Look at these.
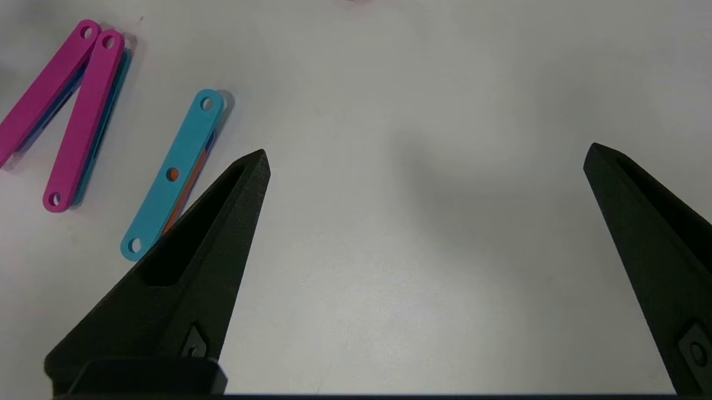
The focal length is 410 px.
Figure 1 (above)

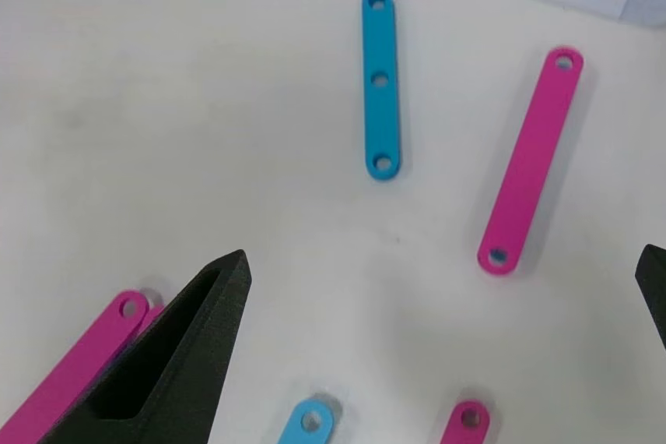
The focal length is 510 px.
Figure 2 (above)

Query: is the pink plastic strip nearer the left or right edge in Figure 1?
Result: Left
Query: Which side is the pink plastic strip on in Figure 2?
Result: Right
